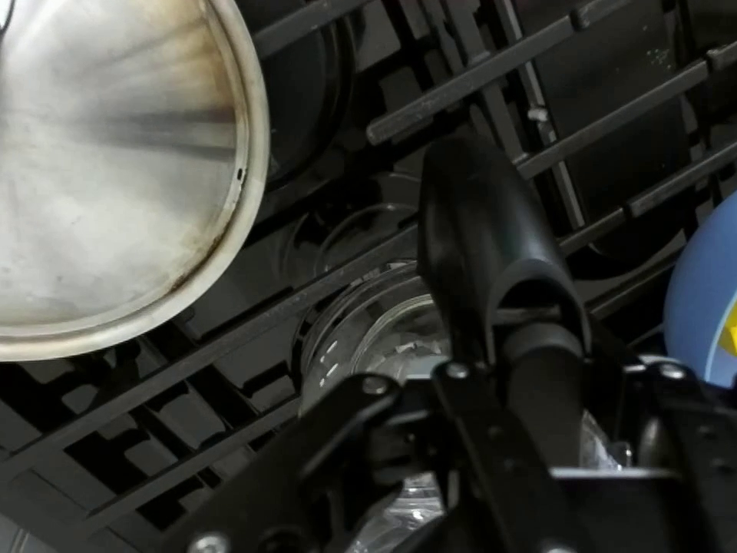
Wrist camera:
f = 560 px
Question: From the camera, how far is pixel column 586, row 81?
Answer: 284 mm.

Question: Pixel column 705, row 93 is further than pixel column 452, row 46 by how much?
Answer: 40 mm.

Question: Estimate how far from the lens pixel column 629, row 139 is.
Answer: 298 mm.

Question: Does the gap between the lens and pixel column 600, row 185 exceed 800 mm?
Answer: No.

